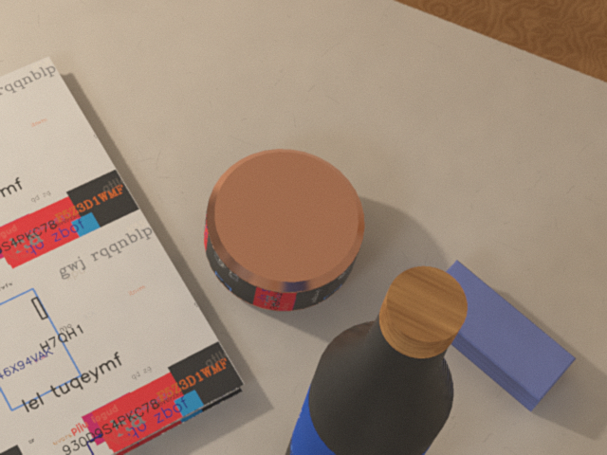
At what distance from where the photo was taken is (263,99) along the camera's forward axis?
31.46 inches

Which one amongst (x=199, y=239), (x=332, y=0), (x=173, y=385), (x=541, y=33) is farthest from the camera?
(x=541, y=33)

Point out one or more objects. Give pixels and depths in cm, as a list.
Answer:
- bottle (386, 374): 53.2 cm

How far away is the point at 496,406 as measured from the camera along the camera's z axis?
2.407 ft

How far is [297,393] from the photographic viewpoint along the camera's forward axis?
0.724 m

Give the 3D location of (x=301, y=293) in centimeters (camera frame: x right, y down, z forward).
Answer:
(-0.1, 3.4, 71.8)

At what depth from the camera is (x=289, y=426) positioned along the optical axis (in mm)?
716

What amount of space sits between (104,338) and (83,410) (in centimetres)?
4.0

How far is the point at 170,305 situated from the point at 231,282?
3.5cm

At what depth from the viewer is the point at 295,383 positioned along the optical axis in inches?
28.59

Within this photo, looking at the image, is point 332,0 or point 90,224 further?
point 332,0

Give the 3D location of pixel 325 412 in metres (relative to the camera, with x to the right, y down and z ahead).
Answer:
(0.009, 0.078, 0.574)

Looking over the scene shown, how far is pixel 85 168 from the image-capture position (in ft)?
2.472

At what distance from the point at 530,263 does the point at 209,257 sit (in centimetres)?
18.2

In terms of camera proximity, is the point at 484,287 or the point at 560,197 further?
the point at 560,197

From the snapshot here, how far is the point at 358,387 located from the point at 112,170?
25.8 centimetres

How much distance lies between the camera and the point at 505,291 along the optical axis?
0.764 m

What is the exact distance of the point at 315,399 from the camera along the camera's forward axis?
0.582 metres
